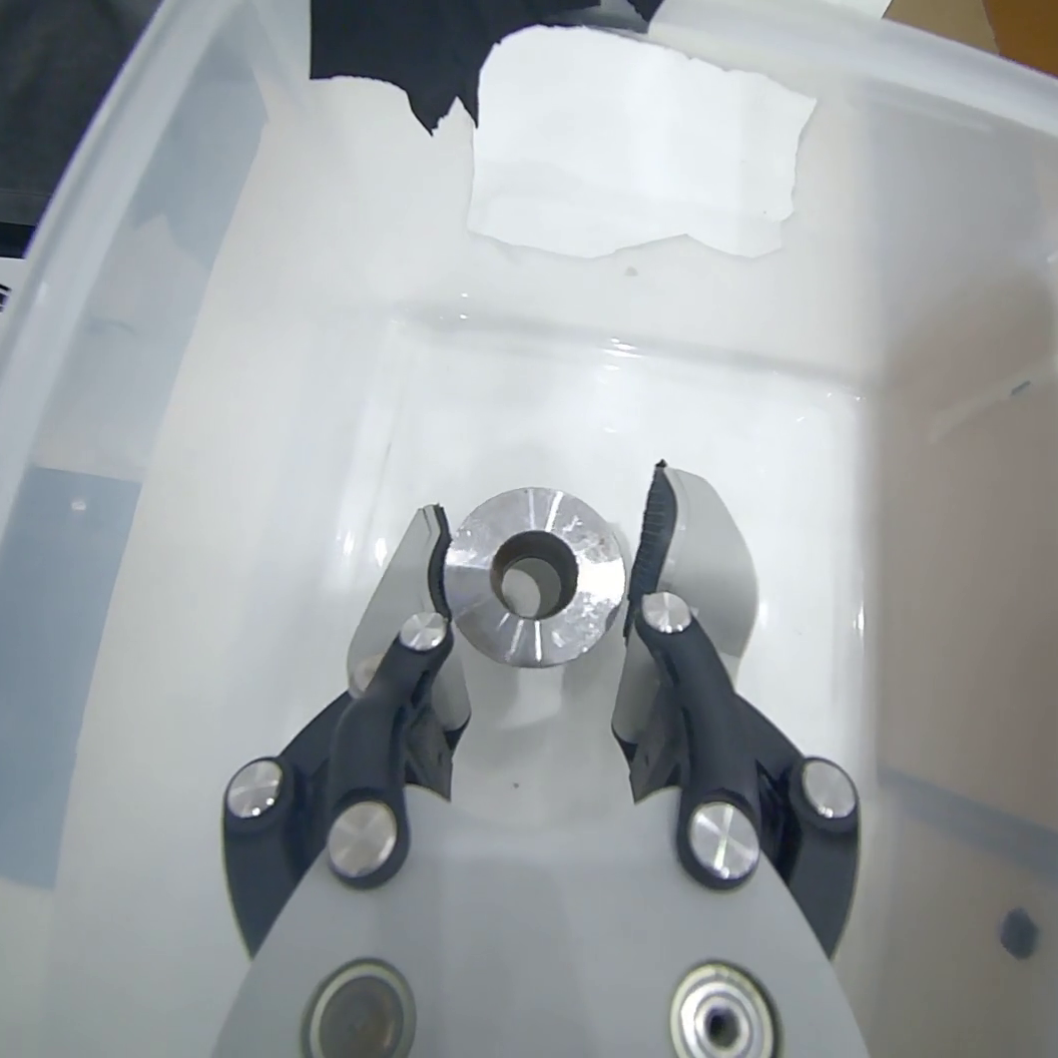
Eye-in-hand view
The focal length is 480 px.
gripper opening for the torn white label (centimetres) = 4.6
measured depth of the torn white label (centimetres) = 10.1
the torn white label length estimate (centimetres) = 6.9
